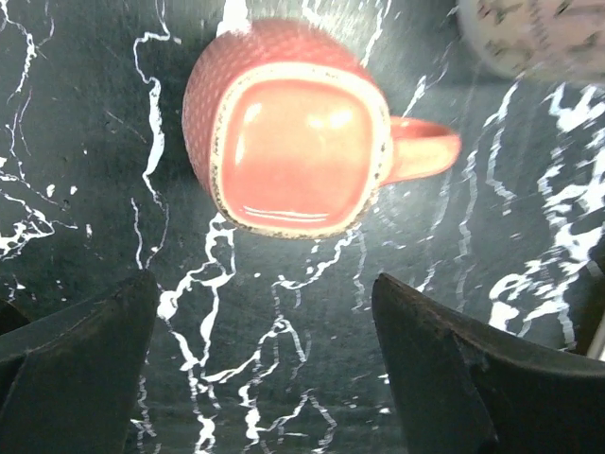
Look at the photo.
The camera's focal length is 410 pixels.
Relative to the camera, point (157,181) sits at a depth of 21.3 centimeters.
